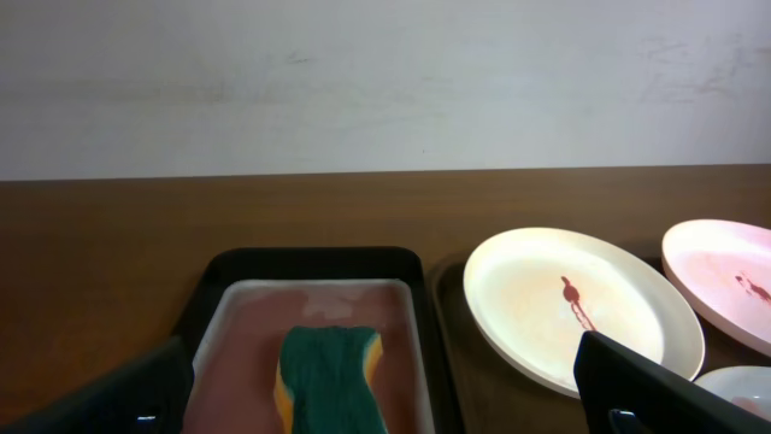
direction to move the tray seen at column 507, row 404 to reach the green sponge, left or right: left
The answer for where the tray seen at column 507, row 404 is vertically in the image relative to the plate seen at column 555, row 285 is down.
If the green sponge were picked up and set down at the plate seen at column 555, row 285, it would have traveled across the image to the right.
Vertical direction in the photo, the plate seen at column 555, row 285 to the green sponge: down.
